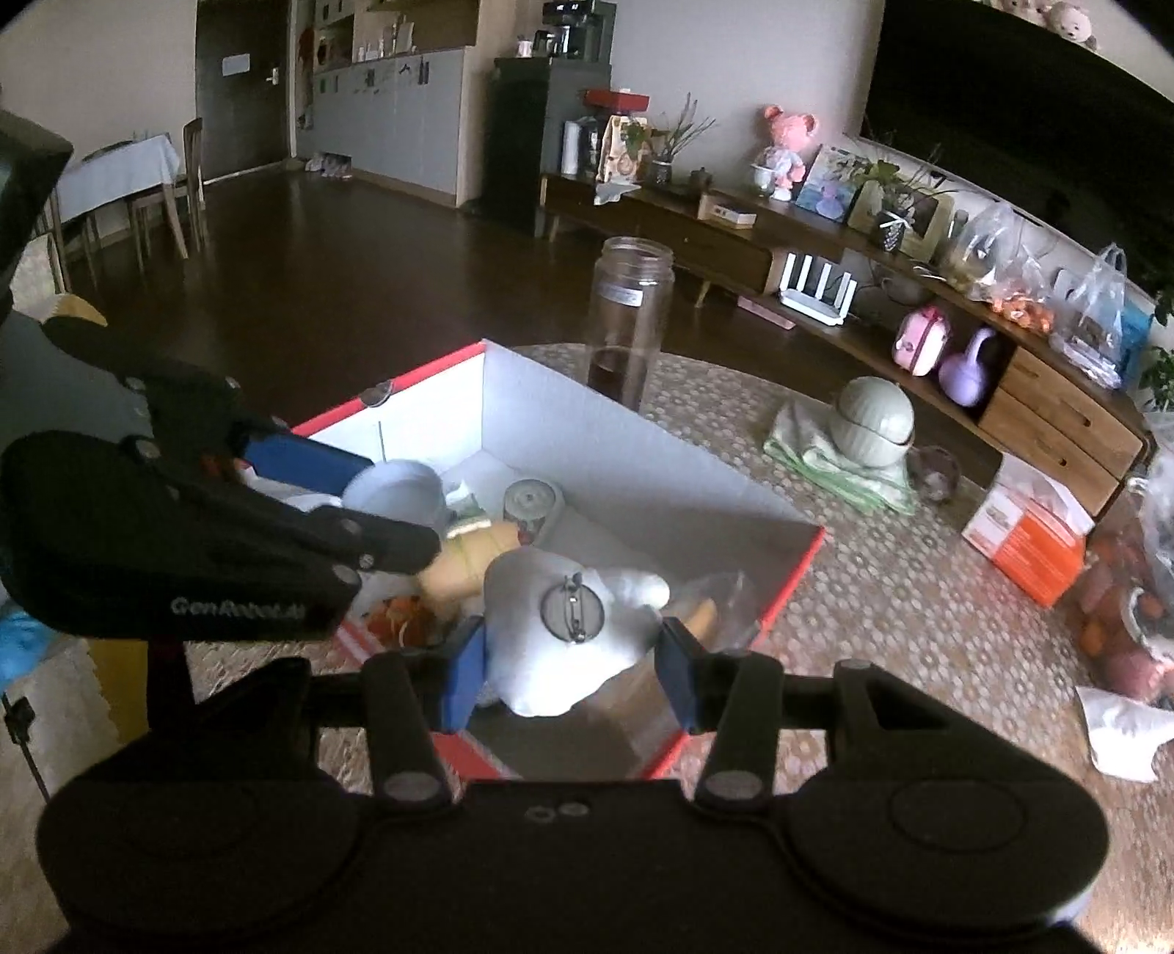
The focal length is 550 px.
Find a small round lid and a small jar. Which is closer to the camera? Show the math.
Small round lid: at (878, 405), depth ≈ 46.5 cm
Small jar: at (633, 269), depth ≈ 39.7 cm
Comparison: 39.7 < 46.5
Answer: small jar
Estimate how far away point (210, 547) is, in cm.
9.0
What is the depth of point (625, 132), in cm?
189.8
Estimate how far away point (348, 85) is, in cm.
292.8
